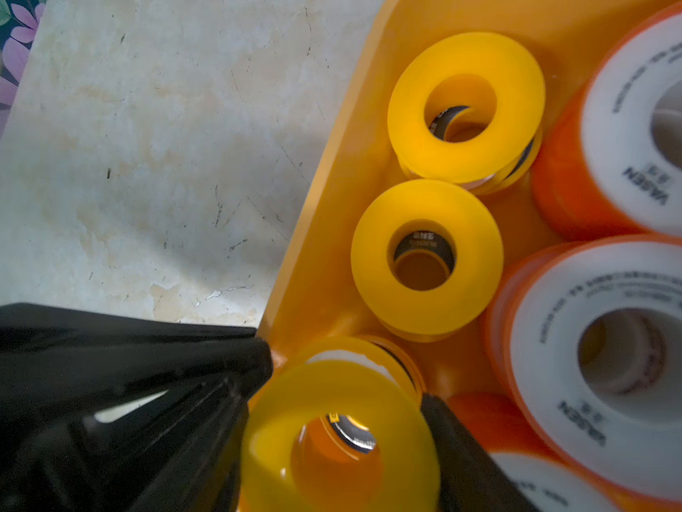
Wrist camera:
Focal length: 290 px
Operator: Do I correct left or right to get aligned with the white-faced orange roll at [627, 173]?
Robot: For the white-faced orange roll at [627, 173], it's right.
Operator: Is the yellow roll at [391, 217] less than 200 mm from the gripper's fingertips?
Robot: Yes.
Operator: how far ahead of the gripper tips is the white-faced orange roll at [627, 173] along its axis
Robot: About 29 mm, forward only.
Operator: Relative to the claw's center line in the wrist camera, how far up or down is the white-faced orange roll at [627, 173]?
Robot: Estimate: 68 mm up.
